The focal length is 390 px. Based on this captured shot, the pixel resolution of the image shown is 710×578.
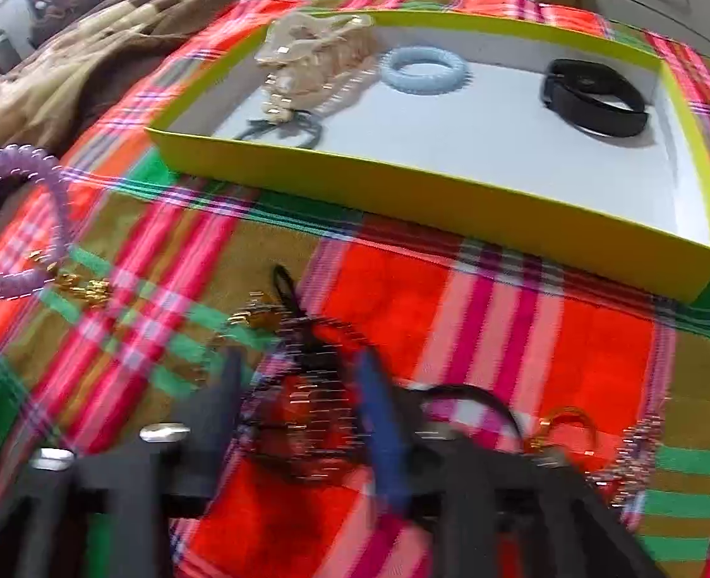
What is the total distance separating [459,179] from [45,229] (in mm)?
262

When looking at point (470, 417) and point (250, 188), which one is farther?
point (250, 188)

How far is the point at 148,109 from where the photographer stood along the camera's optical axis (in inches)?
10.40

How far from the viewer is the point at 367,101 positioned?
20.5 cm

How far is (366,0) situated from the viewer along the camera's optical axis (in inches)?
11.86

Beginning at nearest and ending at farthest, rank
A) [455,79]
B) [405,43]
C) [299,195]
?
[299,195] < [455,79] < [405,43]

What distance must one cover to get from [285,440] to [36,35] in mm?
2449

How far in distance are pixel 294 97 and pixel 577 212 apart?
16.7 cm

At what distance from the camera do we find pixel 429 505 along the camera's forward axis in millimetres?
68

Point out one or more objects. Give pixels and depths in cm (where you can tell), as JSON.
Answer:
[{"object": "yellow tray", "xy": [428, 194], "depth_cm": 13.5}, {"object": "bead necklace", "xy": [302, 374]}]

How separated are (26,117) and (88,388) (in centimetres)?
72.8

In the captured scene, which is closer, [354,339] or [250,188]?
[354,339]

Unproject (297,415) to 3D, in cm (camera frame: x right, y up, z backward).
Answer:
(-1.8, -4.2, -12.3)

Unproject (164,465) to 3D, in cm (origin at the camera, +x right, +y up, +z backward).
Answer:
(-3.6, -3.6, -6.4)

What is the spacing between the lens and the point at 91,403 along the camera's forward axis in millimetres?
136

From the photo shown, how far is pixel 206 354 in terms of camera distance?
142 mm

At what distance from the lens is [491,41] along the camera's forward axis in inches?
7.82

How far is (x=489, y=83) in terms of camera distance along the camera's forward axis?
198 mm
